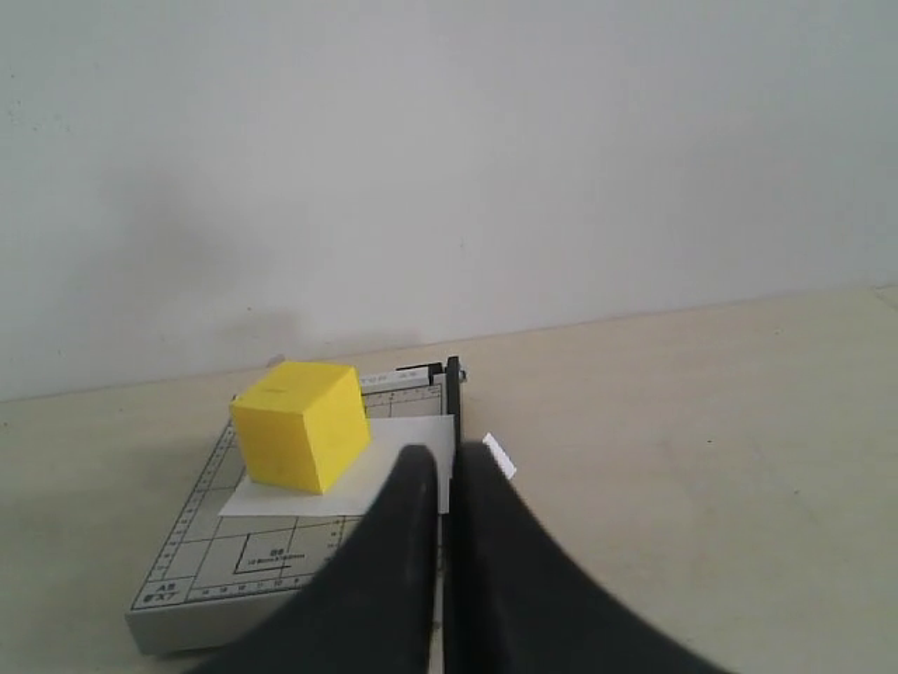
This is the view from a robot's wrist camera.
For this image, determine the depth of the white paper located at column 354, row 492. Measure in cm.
roughly 44.5cm

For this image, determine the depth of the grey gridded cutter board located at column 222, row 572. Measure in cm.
roughly 39.6cm

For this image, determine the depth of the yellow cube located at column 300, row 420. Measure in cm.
roughly 42.5cm

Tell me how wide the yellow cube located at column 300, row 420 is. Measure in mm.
roughly 84mm

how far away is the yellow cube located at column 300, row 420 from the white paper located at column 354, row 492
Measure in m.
roughly 0.061m

